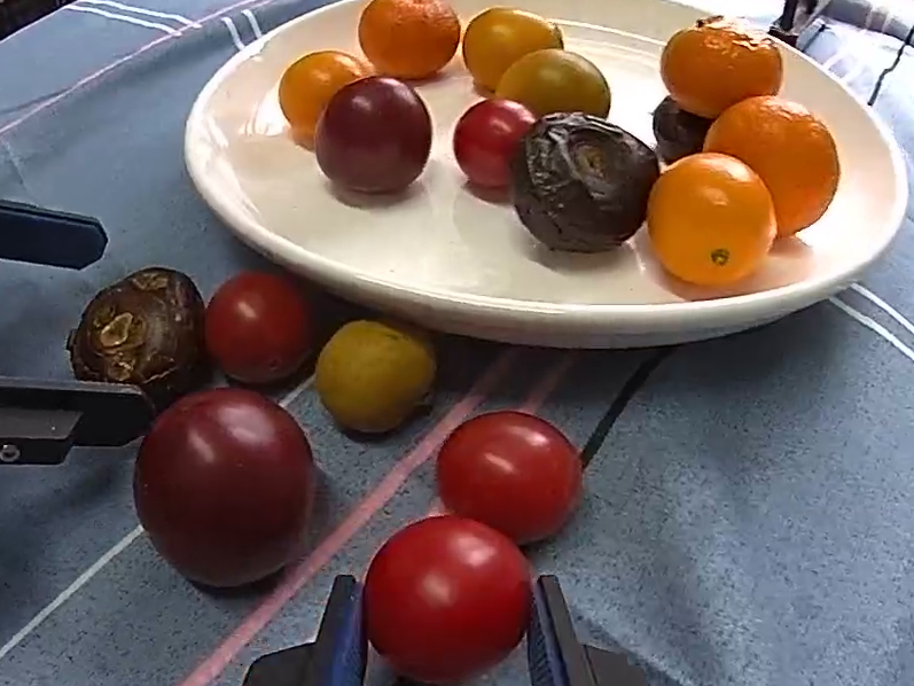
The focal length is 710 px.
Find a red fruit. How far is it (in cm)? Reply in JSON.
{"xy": [224, 484], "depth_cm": 12.7}
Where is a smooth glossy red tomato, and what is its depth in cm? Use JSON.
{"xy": [256, 328], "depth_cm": 17.1}
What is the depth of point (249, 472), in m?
0.128
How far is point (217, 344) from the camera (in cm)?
17.3
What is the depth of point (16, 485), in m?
0.162
